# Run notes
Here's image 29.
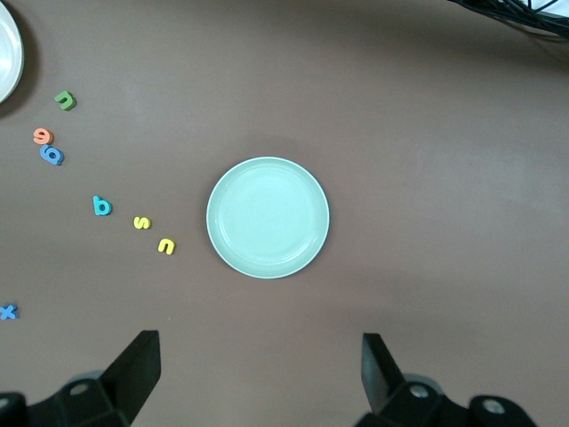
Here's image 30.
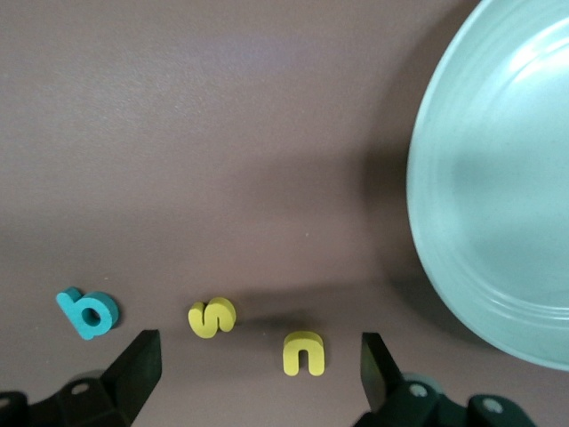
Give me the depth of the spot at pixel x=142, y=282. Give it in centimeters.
In this image, the depth of the spot at pixel x=142, y=282 is roughly 19.4cm.
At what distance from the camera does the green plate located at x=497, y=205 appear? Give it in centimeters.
The green plate located at x=497, y=205 appears at a camera distance of 17.0cm.
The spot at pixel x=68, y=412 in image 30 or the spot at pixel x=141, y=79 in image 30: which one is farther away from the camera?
Between the spot at pixel x=68, y=412 in image 30 and the spot at pixel x=141, y=79 in image 30, the greater distance from the camera belongs to the spot at pixel x=141, y=79 in image 30.
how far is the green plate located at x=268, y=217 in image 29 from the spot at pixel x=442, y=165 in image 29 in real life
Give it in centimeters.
Straight-line distance, the spot at pixel x=442, y=165 in image 29 to the green plate located at x=268, y=217 in image 29: 30.8cm.
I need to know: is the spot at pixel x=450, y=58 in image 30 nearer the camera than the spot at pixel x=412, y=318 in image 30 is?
yes
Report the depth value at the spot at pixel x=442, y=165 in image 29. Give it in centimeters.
Along the camera's viewing axis, the spot at pixel x=442, y=165 in image 29 is 58.0cm out.
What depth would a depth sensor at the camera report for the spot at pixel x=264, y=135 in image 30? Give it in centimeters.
The spot at pixel x=264, y=135 in image 30 sits 17.3cm from the camera.
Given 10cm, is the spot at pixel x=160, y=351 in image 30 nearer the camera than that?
no
